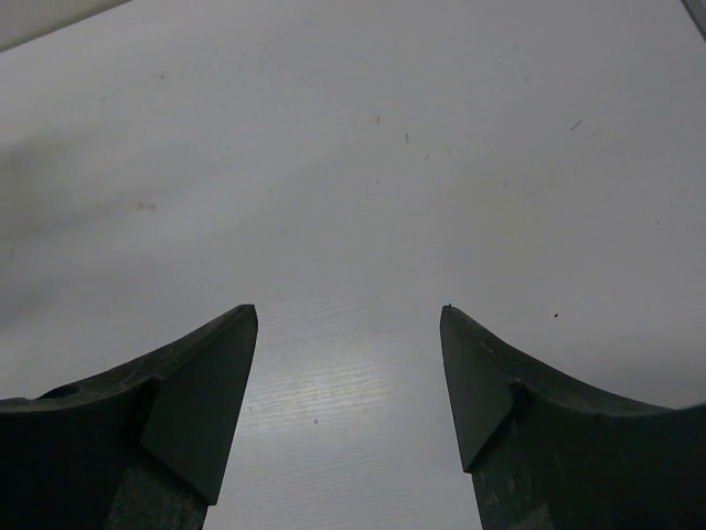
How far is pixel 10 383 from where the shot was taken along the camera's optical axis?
1.423 ft

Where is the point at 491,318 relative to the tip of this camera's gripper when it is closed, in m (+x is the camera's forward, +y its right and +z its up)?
(0.197, 0.109, -0.026)

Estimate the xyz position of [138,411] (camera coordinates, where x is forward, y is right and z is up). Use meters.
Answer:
(0.074, -0.039, -0.026)

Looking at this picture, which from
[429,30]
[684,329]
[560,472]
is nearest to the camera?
[560,472]

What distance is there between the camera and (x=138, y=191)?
0.466m

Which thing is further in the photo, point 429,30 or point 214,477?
point 429,30

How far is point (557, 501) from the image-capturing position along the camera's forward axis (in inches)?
2.57

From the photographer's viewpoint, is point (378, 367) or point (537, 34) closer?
point (378, 367)

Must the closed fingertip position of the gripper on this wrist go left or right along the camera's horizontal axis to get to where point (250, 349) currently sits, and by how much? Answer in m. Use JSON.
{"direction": "left", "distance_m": 0.031}

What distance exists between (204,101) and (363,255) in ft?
0.875

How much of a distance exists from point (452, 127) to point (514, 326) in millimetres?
190

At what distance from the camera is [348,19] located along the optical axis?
468 mm

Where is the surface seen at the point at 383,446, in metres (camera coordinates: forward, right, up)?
(0.337, 0.016, -0.144)

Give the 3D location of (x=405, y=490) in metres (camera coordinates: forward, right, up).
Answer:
(0.325, 0.032, -0.173)

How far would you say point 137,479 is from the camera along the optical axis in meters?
0.074

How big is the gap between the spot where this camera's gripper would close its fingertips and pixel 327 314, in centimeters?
23.2

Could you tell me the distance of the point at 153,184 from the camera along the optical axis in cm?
46.4

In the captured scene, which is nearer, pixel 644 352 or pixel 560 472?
pixel 560 472

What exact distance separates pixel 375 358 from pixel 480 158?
0.199m

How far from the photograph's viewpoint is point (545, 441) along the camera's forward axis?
6.5 centimetres

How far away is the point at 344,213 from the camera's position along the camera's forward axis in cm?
40.2

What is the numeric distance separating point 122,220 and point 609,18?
523 millimetres

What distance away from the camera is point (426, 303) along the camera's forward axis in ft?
1.185

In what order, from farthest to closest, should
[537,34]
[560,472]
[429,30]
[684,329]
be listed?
[429,30] → [537,34] → [684,329] → [560,472]

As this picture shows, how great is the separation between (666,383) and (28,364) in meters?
0.573

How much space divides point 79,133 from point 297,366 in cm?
39.9

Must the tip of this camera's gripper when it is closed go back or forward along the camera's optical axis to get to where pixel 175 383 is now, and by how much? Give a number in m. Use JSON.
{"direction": "back", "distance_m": 0.061}
